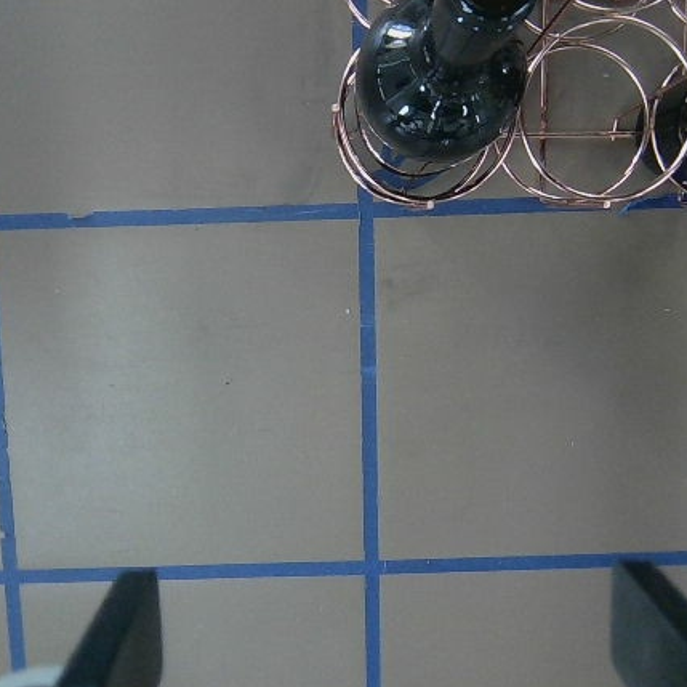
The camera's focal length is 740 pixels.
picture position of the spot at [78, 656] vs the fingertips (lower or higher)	lower
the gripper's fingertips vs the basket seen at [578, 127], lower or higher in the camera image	lower
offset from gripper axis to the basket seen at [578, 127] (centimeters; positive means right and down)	(15, -14)
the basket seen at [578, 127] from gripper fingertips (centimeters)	38
